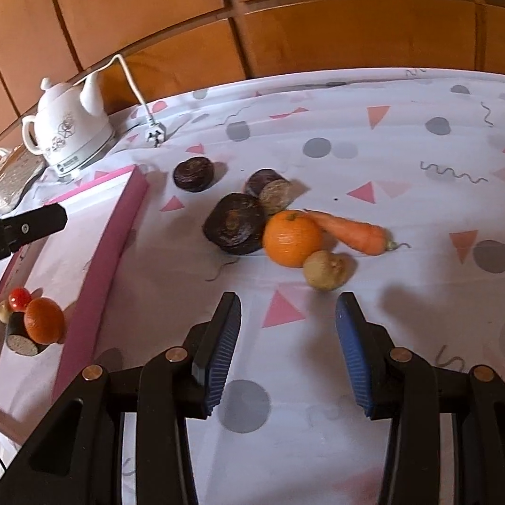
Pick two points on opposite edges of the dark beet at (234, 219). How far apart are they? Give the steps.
True span ≈ 4.6 cm
Edge pixels: (229, 253), (239, 193)
Span in pixels = √((239 − 229)² + (253 − 193)²) = 61 px
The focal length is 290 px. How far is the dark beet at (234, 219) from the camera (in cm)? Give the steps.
Distance = focal length × true span / span in pixels = 290 × 4.6 / 61 = 21.9 cm
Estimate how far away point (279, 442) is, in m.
0.116
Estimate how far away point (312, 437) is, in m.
0.116
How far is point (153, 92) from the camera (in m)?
0.489
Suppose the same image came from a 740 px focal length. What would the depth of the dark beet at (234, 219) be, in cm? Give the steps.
Distance = focal length × true span / span in pixels = 740 × 4.6 / 61 = 55.8 cm
